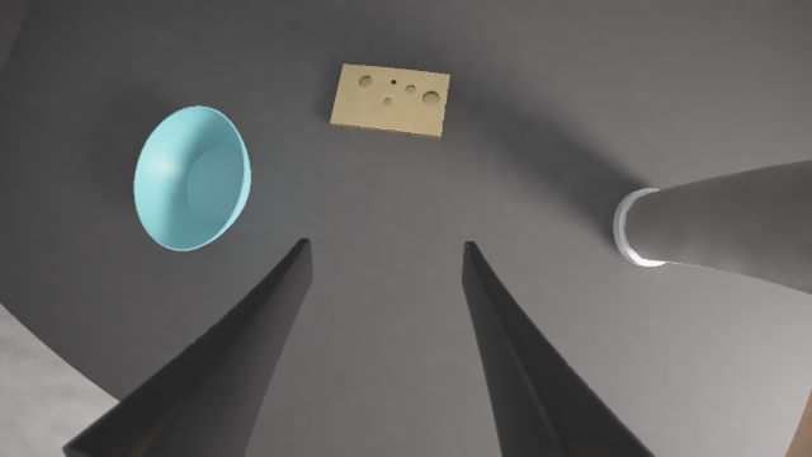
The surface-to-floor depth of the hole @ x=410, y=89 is 0.6cm.
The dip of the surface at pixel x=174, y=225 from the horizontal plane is 64 degrees.
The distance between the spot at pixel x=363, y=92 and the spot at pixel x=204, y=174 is 23.0cm.
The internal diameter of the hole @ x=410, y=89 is 1.2cm.
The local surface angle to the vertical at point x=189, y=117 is 19 degrees.
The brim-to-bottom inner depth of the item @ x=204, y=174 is 6.9cm.
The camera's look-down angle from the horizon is 83 degrees.
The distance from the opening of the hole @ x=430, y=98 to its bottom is 0.9cm.
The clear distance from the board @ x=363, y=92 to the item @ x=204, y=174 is 10.2cm.
